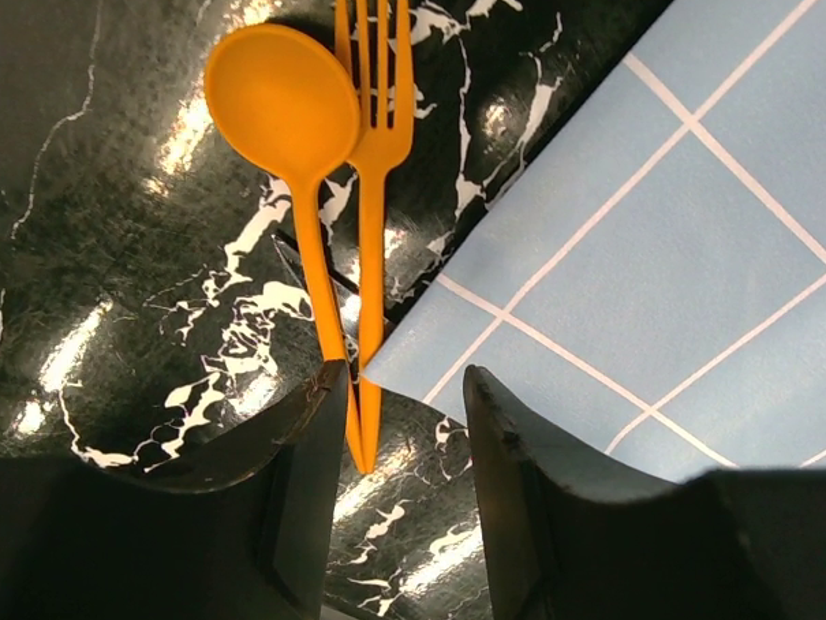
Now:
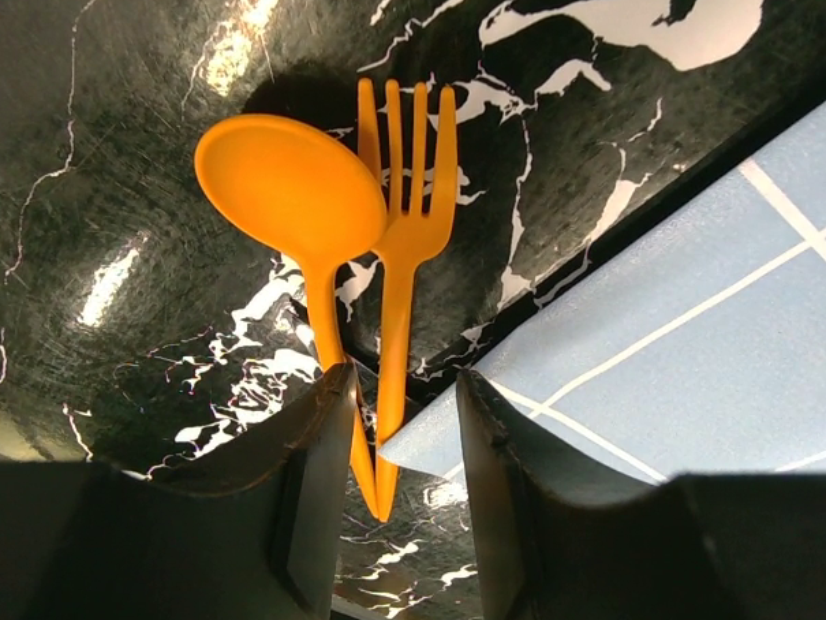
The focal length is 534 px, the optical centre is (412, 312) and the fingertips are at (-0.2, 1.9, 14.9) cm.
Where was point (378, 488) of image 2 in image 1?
[363, 433]
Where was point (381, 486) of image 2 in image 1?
[366, 430]
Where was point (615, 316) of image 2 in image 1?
[551, 211]
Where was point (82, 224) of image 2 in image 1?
[93, 167]
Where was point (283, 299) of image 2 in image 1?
[271, 227]
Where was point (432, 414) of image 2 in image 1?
[408, 326]
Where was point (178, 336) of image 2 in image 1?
[173, 279]
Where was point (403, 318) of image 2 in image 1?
[377, 227]
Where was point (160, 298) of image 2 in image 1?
[159, 238]
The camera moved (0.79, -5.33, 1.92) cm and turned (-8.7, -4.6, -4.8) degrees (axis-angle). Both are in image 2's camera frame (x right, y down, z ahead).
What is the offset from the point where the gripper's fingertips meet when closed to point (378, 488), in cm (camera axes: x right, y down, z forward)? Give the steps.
Same point in image 1: (363, 433)
Lens distortion: small
Corrected for the turn = (363, 433) rotated by (8.7, 4.6, 4.8) degrees = (400, 347)
Disparity in y = 347 − 488 = -141 px
Pixels from centre = 347 − 312 = 35 px
Depth = (focal length × move down − pixels from centre × move ahead) / disparity = (534 × (-5.33) − 35 × 1.92) / (-141) = (-2846.22 − 67.2) / (-141) = -2913.42 / (-141) = 20.7 cm
Right of the camera = (x − centre x) × depth / focal length = (378 − 412) × 20.7 / 534 = -1.3 cm
Down from the camera = (y − centre y) × depth / focal length = (488 − 312) × 20.7 / 534 = 6.8 cm
Offset = (right, down, depth) − fingertips = (-1.3, 6.8, 20.7) − (-0.2, 1.9, 14.9) = (-1.1, 4.9, 5.8) cm
Is that point where the fingertips would close? no
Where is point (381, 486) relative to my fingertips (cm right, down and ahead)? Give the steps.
Same point in image 1: (366, 430)
Lens distortion: small
Corrected for the turn = (366, 430) rotated by (8.7, 4.6, 4.8) degrees = (403, 344)
Disparity in y = 344 − 486 = -142 px
Pixels from centre = 344 − 312 = 32 px
Depth = (focal length × move down − pixels from centre × move ahead) / disparity = (534 × (-5.33) − 32 × 1.92) / (-142) = (-2846.22 − 61.44) / (-142) = -2907.66 / (-142) = 20.5 cm
Right of the camera = (x − centre x) × depth / focal length = (381 − 412) × 20.5 / 534 = -1.2 cm
Down from the camera = (y − centre y) × depth / focal length = (486 − 312) × 20.5 / 534 = 6.7 cm
Offset = (right, down, depth) − fingertips = (-1.2, 6.7, 20.5) − (-0.2, 1.9, 14.9) = (-1.0, 4.8, 5.6) cm
Is that point where the fingertips would close? no
